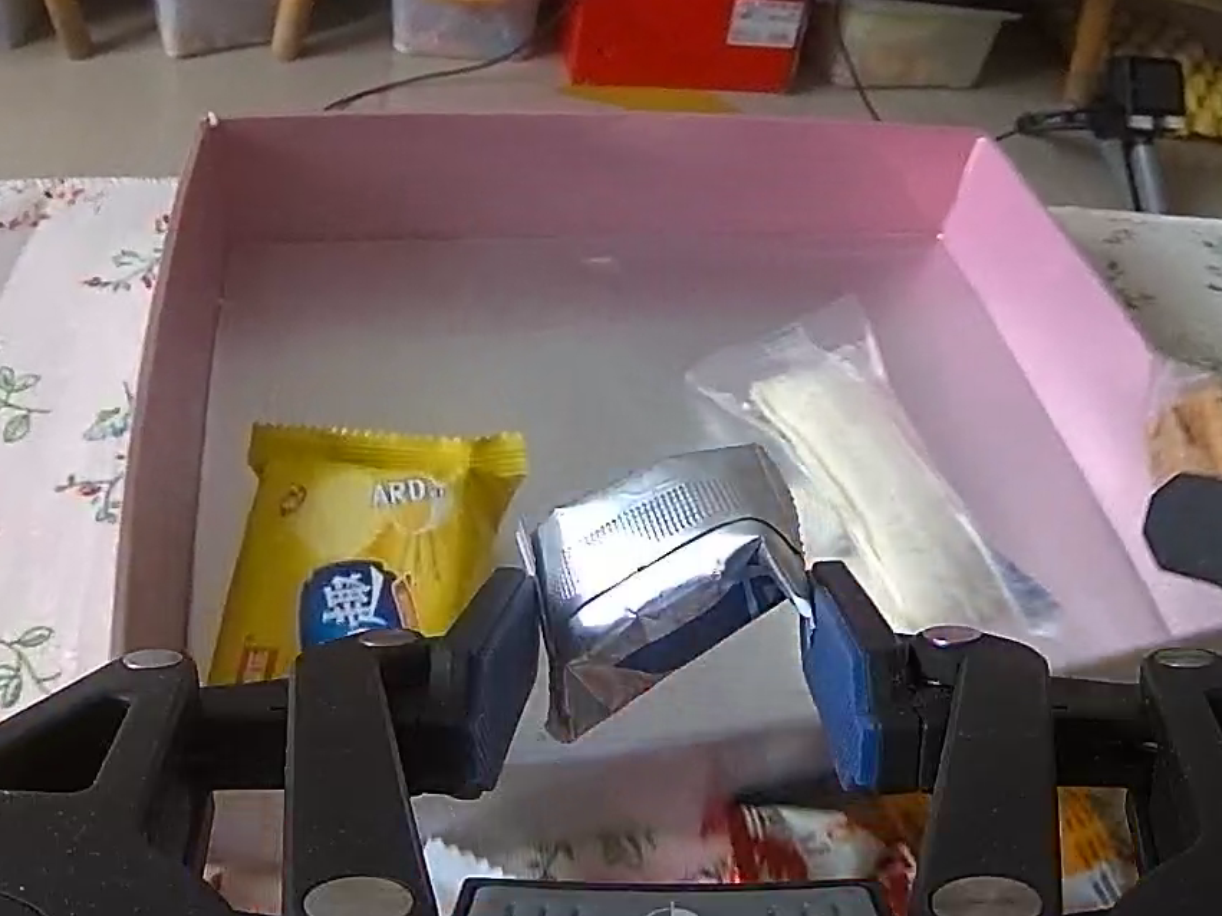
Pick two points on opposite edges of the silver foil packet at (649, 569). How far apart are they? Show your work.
True size ≈ 2.7 cm
Edges: (613, 487), (690, 662)
Size in pixels = √((690 − 613)² + (662 − 487)²) = 191 px
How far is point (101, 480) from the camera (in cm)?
24.2
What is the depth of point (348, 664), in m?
0.095
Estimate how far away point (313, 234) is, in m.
0.308
